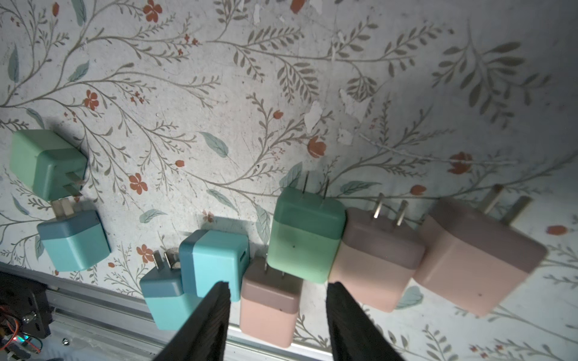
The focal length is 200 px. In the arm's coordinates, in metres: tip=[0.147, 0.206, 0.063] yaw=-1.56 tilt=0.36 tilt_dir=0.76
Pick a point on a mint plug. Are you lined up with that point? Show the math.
Mint plug: pixel (305, 238)
Spot straight below the gripper: (295, 255)
Offset right in the image ≈ 0.006 m
Offset up in the image ≈ 0.011 m
Image right, in the arm's axes = (cos(yaw), sin(yaw)) = (cos(-1.56), sin(-1.56)) = (0.011, -1.000)
Image up, in the arm's axes = (-sin(yaw), cos(yaw)) = (1.000, 0.011)
Move = offset right × image right + offset up × image up = 0.006 × (0.011, -1.000) + 0.011 × (1.000, 0.011) = (0.011, -0.006) m
Target = tip + move = (0.147, 0.206) + (0.011, -0.006) = (0.158, 0.200) m
Distance to move = √(0.011² + (-0.006)²) = 0.013 m
Lined up (within 0.02 m)? 0.013 < 0.02, so yes
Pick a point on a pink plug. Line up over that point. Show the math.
Pink plug: pixel (269, 300)
Spot straight below the gripper: (295, 255)
Offset right in the image ≈ -0.016 m
Offset up in the image ≈ -0.034 m
Image right, in the arm's axes = (cos(yaw), sin(yaw)) = (cos(-1.56), sin(-1.56)) = (0.011, -1.000)
Image up, in the arm's axes = (-sin(yaw), cos(yaw)) = (1.000, 0.011)
Move = offset right × image right + offset up × image up = -0.016 × (0.011, -1.000) + (-0.034) × (1.000, 0.011) = (-0.034, 0.016) m
Target = tip + move = (0.147, 0.206) + (-0.034, 0.016) = (0.113, 0.222) m
Distance to move = √((-0.034)² + 0.016²) = 0.038 m
Lined up to begin with (within 0.02 m)? 0.038 ≥ 0.02, so no
